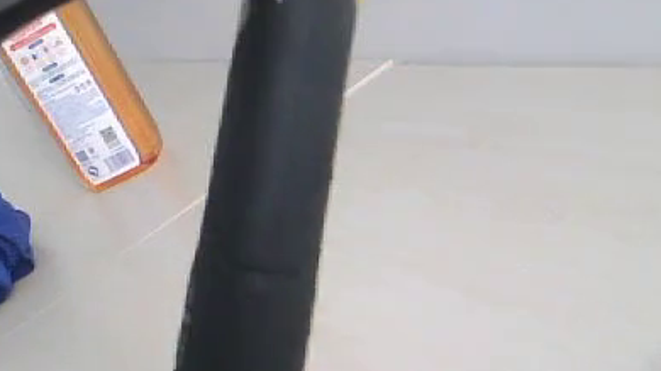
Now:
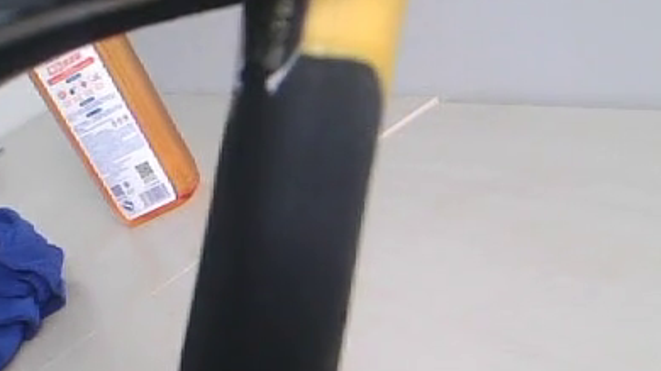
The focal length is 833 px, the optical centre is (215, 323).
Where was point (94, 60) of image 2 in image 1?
[55, 25]
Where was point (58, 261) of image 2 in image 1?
[26, 226]
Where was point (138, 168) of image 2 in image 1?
[102, 133]
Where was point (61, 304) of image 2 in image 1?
[31, 268]
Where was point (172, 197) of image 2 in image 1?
[136, 162]
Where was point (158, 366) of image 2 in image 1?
[132, 322]
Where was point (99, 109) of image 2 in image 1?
[62, 75]
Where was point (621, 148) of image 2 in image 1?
[565, 104]
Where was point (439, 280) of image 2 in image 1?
[399, 231]
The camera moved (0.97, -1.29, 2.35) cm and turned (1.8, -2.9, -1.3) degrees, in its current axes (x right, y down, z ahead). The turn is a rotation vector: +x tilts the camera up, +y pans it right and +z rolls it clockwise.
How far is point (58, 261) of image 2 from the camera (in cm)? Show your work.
Same point in image 1: (26, 226)
Lens distortion: small
Corrected for the turn = (26, 226) rotated by (-1.8, 2.9, 1.3) degrees = (72, 250)
Shift in x = 72 - 58 = 14 px
Pixels from centre = 72 - 215 = -143 px
Depth = (focal length * move right - pixels from centre * move ahead) / shift = (833 * 0.97 - (-143) * 2.35) / 14 = (808.01 - (-336.05)) / 14 = 1144.06 / 14 = 81.7 cm
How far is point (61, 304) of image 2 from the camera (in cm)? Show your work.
Same point in image 1: (31, 268)
Lens distortion: small
Corrected for the turn = (31, 268) rotated by (-1.8, 2.9, 1.3) degrees = (76, 291)
Shift in x = 76 - 61 = 15 px
Pixels from centre = 76 - 215 = -139 px
Depth = (focal length * move right - pixels from centre * move ahead) / shift = (833 * 0.97 - (-139) * 2.35) / 15 = (808.01 - (-326.65)) / 15 = 1134.66 / 15 = 75.6 cm
